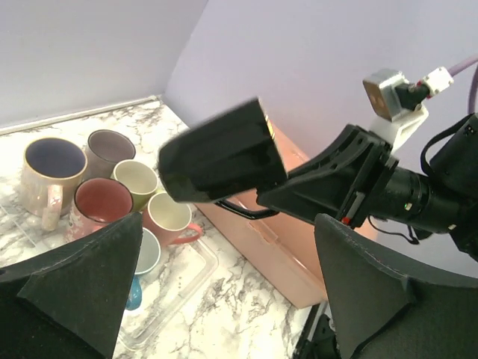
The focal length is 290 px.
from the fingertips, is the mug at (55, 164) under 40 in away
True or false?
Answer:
true
